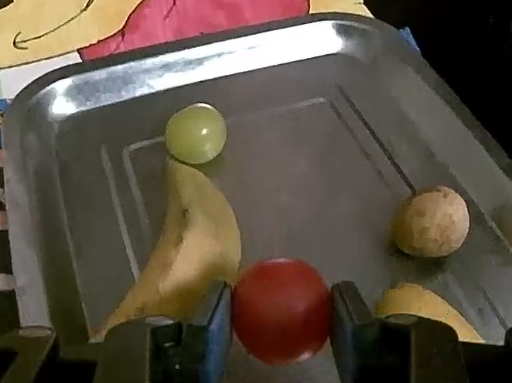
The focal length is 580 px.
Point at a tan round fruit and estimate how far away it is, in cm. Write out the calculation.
Position in the image: (430, 221)
Edges: (393, 223), (469, 223)
Size in pixels = 469 - 393 = 76 px
Actual size ≈ 2.9 cm
Distance from the camera = focal length * actual size / size in pixels = 580 * 2.9 / 76 = 22.1 cm
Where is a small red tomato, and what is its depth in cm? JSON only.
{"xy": [281, 319], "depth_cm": 14.2}
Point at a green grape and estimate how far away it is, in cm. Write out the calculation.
Position in the image: (196, 132)
Edges: (165, 148), (225, 123)
Size in pixels = sqrt((225 - 165)^2 + (148 - 123)^2) = 65 px
Actual size ≈ 2.7 cm
Distance from the camera = focal length * actual size / size in pixels = 580 * 2.7 / 65 = 24.1 cm
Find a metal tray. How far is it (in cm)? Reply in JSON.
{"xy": [90, 101], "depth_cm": 26.4}
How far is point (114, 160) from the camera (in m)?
0.241
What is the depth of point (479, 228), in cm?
22.8
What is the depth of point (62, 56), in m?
0.301
